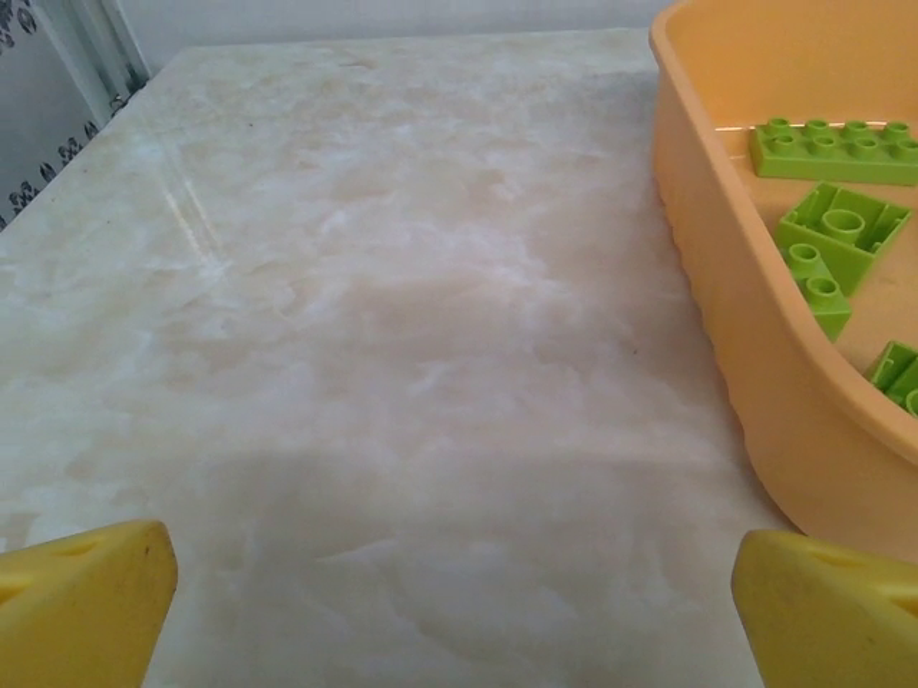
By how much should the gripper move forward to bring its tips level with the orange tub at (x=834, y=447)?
2.6 centimetres

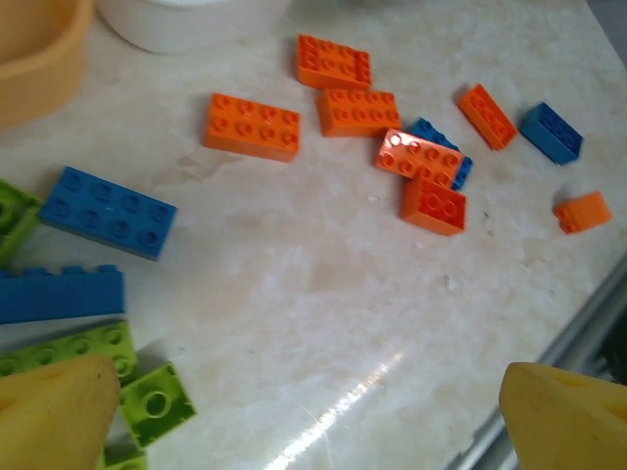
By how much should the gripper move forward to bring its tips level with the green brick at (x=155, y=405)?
7.1 centimetres

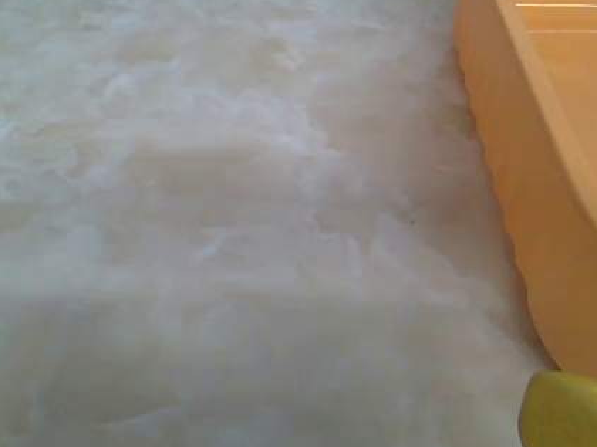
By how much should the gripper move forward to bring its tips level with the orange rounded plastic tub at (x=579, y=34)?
21.0 centimetres

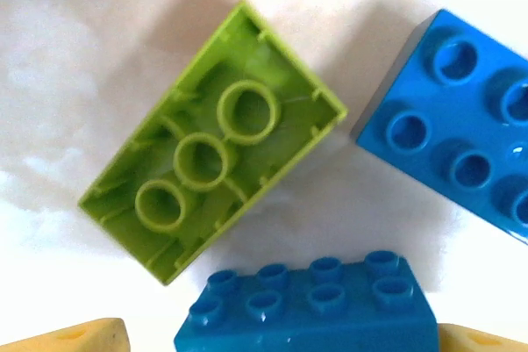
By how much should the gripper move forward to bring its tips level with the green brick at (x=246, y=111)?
1.7 centimetres

